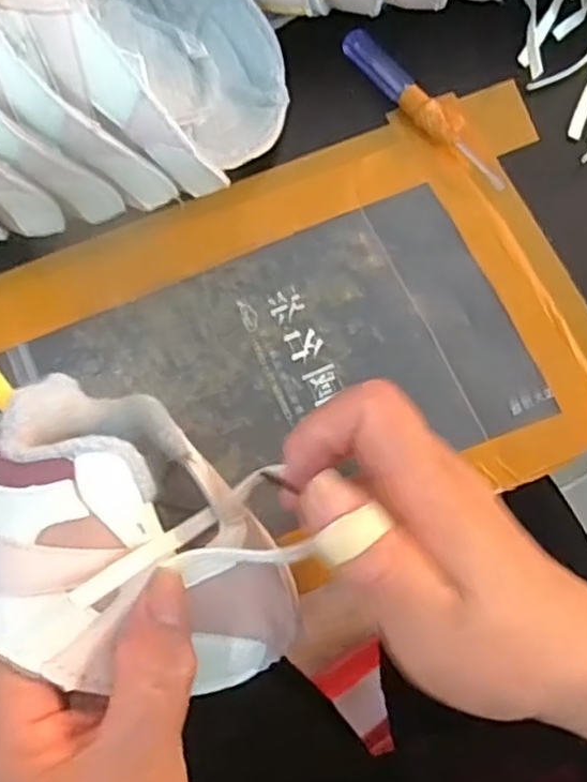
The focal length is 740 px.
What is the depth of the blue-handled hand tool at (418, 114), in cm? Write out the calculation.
Edges: (344, 36), (507, 183)
Real size across the view ~ 12.0 cm
Size in pixels = sqrt((507 - 344)**2 + (183 - 36)**2) = 219 px
Distance = focal length * real size / size in pixels = 740 * 12.0 / 219 = 40.5 cm
